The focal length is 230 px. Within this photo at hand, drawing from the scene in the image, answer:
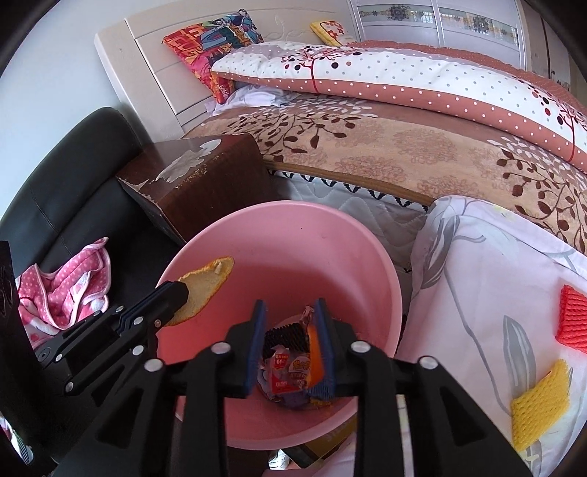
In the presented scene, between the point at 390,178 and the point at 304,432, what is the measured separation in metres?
0.288

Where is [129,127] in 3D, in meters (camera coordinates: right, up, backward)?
(-0.531, 0.401, -0.517)

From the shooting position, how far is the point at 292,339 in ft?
1.110

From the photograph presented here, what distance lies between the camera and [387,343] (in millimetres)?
119

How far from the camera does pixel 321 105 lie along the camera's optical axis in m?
0.448

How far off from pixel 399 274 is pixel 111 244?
74.7 centimetres

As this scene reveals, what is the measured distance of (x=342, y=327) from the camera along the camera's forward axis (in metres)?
0.093

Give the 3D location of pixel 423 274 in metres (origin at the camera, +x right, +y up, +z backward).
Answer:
(0.152, -0.029, -0.227)

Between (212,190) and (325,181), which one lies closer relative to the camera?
(212,190)

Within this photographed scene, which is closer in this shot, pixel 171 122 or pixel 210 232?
pixel 210 232

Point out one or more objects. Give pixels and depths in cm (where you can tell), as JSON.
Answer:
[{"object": "yellow foam net", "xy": [539, 404]}, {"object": "pink bin", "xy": [367, 253], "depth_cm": 17.9}, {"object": "red foam net", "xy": [572, 319]}]

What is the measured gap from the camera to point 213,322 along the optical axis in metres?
0.260

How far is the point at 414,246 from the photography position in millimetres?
296

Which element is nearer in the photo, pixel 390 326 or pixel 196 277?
pixel 390 326

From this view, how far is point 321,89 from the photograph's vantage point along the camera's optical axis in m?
0.435

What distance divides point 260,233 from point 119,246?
557mm

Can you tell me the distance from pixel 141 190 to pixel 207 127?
1.356 feet

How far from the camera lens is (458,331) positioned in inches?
5.26
